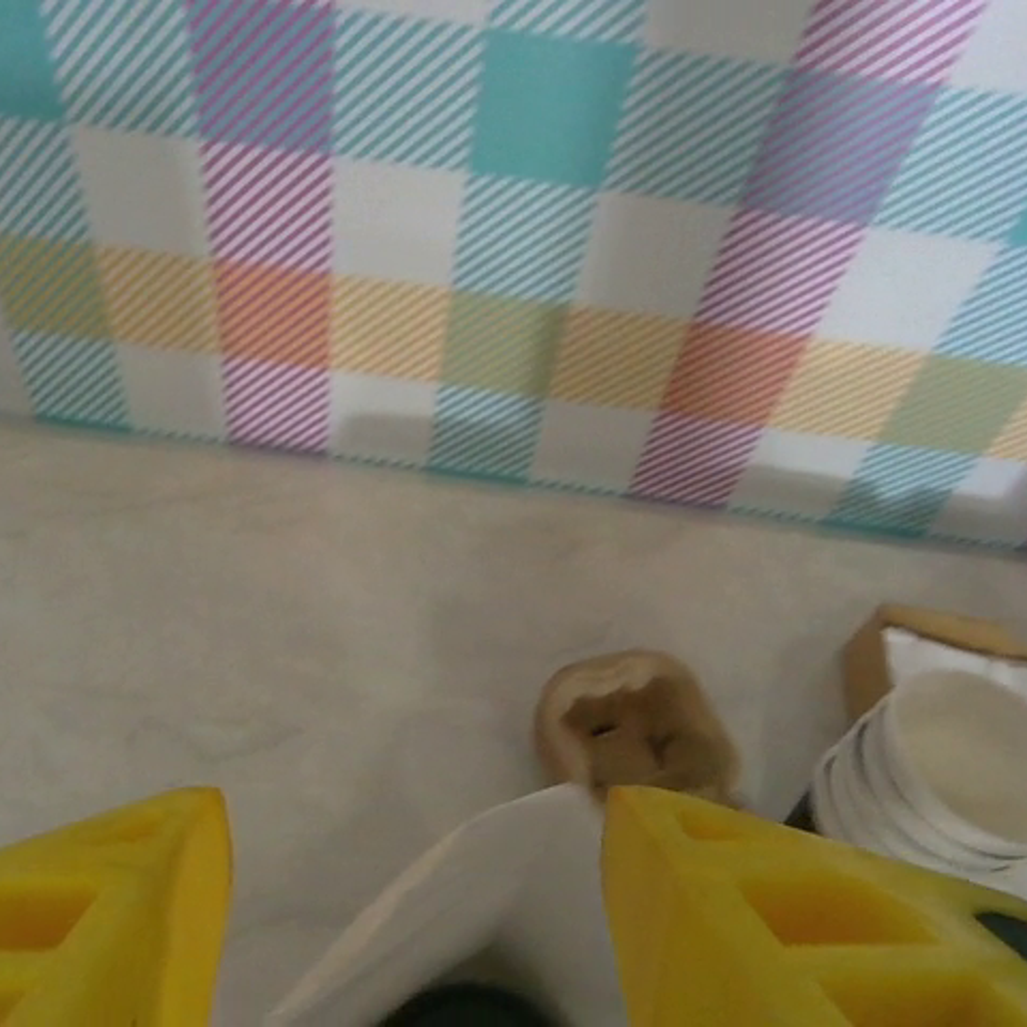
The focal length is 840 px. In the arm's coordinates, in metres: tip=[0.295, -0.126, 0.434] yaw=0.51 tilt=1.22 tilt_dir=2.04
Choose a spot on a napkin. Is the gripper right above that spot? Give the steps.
Napkin: pixel (467, 910)
Spot straight below the gripper: below the picture
Error right in the picture ≈ 0.045 m
Error up in the picture ≈ 0.066 m
Picture right, in the arm's axes = (cos(yaw), sin(yaw)) = (cos(0.51), sin(0.51)) = (0.873, 0.488)
Picture up, in the arm's axes = (-sin(yaw), cos(yaw)) = (-0.488, 0.873)
Move = error right × picture right + error up × picture up = 0.045 × (0.873, 0.488) + 0.066 × (-0.488, 0.873) = (0.007, 0.080) m
Target = tip + move = (0.295, -0.126) + (0.007, 0.080) = (0.302, -0.046) m
Length of the move = √(0.007² + 0.080²) = 0.080 m
Lined up (within 0.02 m)? 0.080 ≥ 0.02, so no
